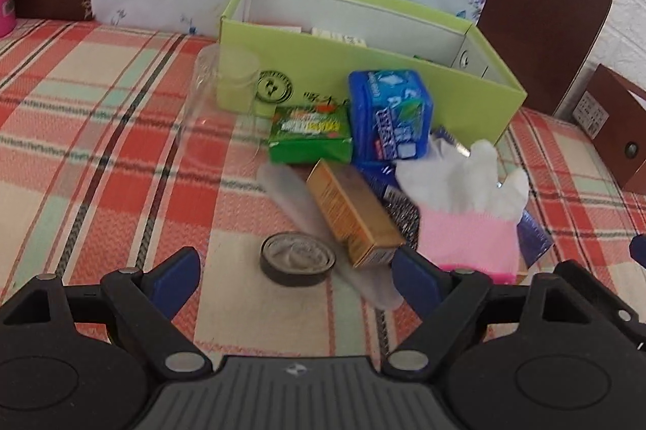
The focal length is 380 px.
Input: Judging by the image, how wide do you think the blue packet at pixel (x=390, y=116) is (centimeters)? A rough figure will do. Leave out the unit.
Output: 6
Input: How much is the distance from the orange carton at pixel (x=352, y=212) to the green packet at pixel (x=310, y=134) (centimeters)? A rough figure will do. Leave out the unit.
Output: 7
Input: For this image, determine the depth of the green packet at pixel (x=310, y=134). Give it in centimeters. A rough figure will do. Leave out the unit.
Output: 28
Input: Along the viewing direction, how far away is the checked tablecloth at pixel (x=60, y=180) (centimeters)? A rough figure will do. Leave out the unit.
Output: 24
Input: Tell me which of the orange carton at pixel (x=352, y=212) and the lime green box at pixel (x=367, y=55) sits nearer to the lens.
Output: orange carton
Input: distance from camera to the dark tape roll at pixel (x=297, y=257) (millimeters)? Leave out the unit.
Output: 224
